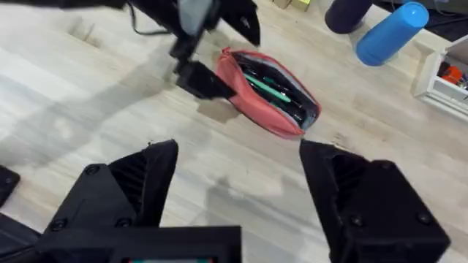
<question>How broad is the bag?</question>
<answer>I'd estimate 11.5 cm.</answer>
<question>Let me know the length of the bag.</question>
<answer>About 21.9 cm, I think.</answer>
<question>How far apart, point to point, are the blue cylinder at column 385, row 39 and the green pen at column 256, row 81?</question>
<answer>About 26.9 cm apart.</answer>
